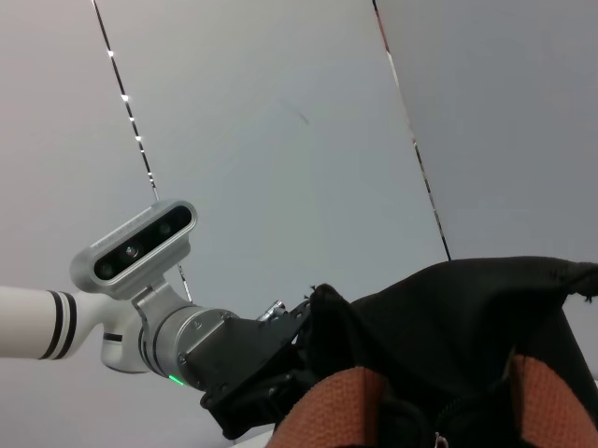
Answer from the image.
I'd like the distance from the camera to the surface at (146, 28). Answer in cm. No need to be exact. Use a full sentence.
The surface at (146, 28) appears at a camera distance of 80 cm.
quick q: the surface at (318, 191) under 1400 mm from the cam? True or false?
true
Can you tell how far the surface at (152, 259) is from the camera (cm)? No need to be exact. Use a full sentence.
The camera sees the surface at (152, 259) at a depth of 36 cm.
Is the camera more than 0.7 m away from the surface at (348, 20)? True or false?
true
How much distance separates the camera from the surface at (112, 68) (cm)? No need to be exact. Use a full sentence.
The surface at (112, 68) lies at roughly 79 cm from the camera.
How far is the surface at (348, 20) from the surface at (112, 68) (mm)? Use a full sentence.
The Euclidean distance from the surface at (348, 20) to the surface at (112, 68) measures 359 mm.
